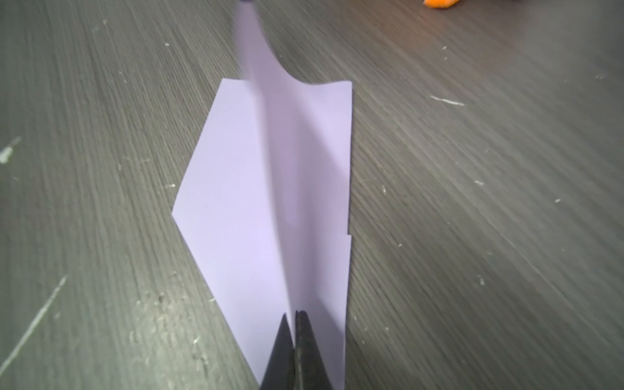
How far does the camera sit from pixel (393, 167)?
132 mm
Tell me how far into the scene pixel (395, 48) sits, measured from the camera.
177 mm
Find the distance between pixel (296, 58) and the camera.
172 mm
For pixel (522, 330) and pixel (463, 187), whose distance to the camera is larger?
pixel (463, 187)
